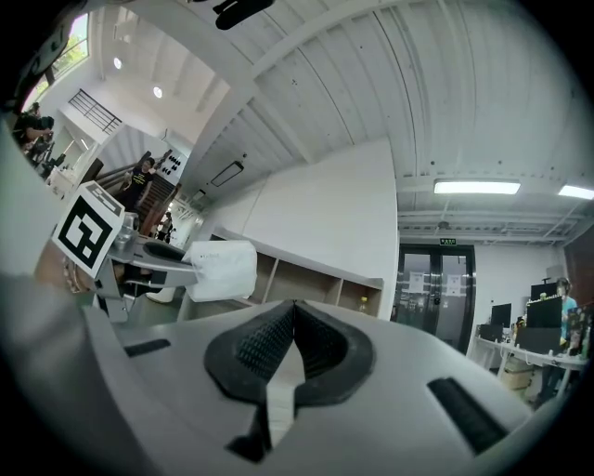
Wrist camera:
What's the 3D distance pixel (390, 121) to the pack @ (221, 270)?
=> The distance separating pixel (390, 121) and the pack @ (221, 270) is roughly 1.926 metres.
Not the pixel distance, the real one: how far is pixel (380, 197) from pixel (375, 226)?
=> In the real scene, pixel (380, 197) and pixel (375, 226) are separated by 0.271 metres, point to point.
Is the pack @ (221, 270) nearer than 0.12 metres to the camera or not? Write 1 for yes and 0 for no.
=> 0
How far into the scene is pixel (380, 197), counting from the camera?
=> Judging by eye, pixel (380, 197) is 1.024 metres from the camera.
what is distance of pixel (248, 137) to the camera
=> Pixel (248, 137) sits 1.855 metres from the camera.
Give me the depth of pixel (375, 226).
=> Pixel (375, 226) lies at roughly 0.951 metres from the camera.
